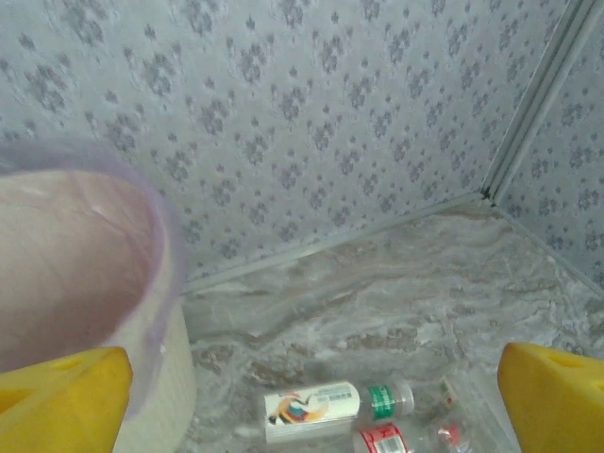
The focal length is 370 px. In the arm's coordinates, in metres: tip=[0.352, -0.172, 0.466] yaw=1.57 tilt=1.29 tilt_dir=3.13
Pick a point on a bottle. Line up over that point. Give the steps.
Bottle: at (327, 410)
Going straight down, the gripper lands: below the picture
Gap right in the picture ≈ 0.043 m
Gap up in the picture ≈ 0.143 m
Picture right, in the arm's axes = (cos(yaw), sin(yaw)) = (cos(1.57), sin(1.57)) = (0.001, 1.000)
Picture up, in the arm's axes = (-sin(yaw), cos(yaw)) = (-1.000, 0.001)
Move = gap right × picture right + gap up × picture up = 0.043 × (0.001, 1.000) + 0.143 × (-1.000, 0.001) = (-0.143, 0.043) m
Goal = tip + move = (0.352, -0.172) + (-0.143, 0.043) = (0.209, -0.129) m
Distance to move = √((-0.143)² + 0.043²) = 0.149 m
Lined up to begin with (within 0.02 m)? 0.149 ≥ 0.02, so no
